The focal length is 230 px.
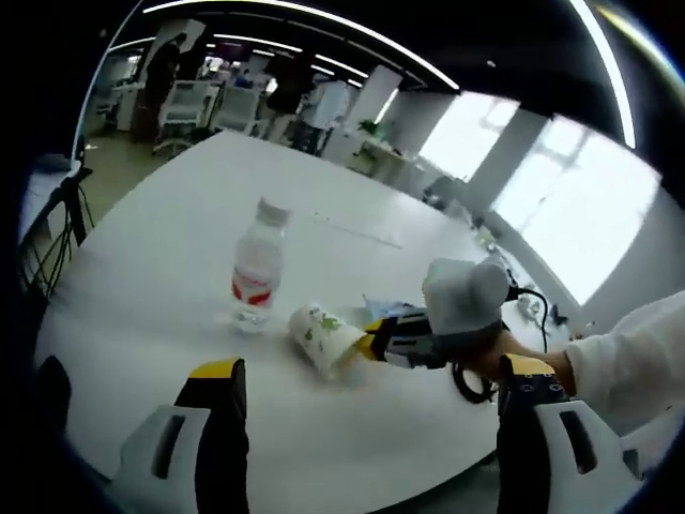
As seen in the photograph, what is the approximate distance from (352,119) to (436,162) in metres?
2.490

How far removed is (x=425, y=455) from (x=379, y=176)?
4.054 metres

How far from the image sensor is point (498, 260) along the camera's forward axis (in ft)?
0.507

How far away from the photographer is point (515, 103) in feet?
7.248

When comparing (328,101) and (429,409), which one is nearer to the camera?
(429,409)

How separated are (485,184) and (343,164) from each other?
2.030m

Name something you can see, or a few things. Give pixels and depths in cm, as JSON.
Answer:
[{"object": "bottle", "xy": [256, 275], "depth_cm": 19.3}, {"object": "cup", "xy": [321, 336], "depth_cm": 24.7}]

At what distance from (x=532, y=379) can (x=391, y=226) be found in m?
0.694

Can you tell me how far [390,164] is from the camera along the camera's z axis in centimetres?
354.8

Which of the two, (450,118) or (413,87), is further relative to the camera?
(413,87)

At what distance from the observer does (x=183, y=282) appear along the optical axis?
9.60 inches

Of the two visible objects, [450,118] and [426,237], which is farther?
[450,118]

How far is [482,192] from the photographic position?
9.035 ft

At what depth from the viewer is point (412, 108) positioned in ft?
15.349

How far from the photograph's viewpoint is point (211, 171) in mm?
473

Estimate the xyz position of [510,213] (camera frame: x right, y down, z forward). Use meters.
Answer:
(1.782, -0.618, 2.334)

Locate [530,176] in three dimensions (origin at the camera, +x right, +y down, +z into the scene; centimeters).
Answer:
(203.5, -108.0, 209.4)

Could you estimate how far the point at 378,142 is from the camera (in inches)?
121.55
